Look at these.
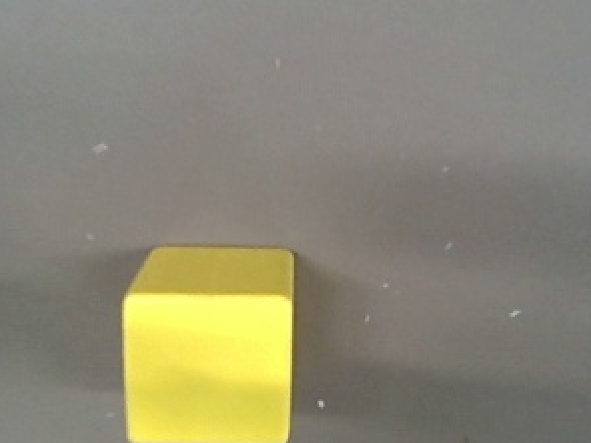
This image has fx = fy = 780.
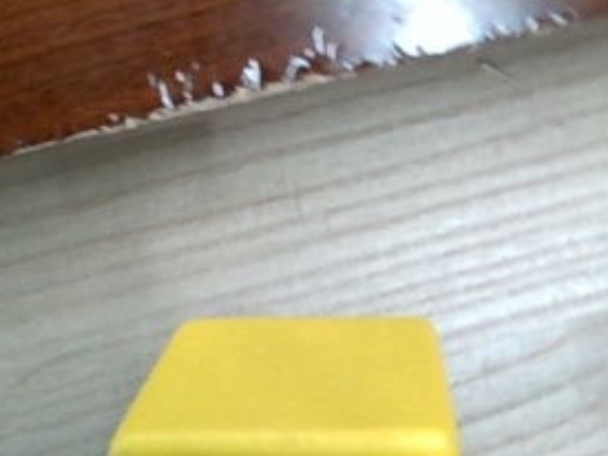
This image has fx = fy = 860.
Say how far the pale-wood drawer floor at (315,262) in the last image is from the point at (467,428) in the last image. 74mm
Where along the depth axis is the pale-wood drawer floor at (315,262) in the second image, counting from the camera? 278mm
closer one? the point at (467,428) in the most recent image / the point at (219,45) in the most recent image The point at (219,45) in the most recent image
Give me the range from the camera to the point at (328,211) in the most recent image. 278mm
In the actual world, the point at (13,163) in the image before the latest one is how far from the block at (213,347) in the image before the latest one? 100mm
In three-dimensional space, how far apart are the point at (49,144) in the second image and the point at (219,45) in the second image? 44mm
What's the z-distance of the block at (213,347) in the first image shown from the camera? 237mm
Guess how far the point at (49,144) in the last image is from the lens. 195mm
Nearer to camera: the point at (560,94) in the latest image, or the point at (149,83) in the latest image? The point at (149,83) in the latest image
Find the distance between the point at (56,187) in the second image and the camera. 274mm
